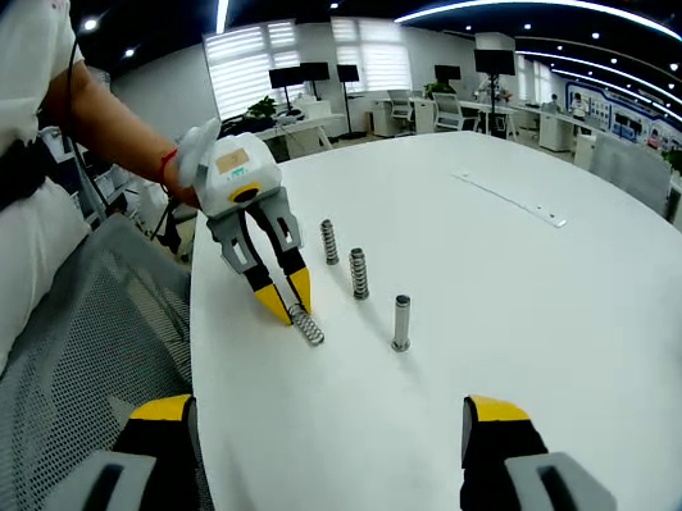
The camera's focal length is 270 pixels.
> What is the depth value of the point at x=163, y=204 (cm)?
152.9 cm.
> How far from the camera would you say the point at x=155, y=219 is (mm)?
1553 mm.
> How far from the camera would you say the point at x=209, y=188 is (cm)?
19.2 cm.
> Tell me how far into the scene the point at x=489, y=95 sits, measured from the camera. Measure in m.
3.321 m.
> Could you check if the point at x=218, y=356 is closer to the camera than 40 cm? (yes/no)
Yes.
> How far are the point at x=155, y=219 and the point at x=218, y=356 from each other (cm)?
178.3 cm.
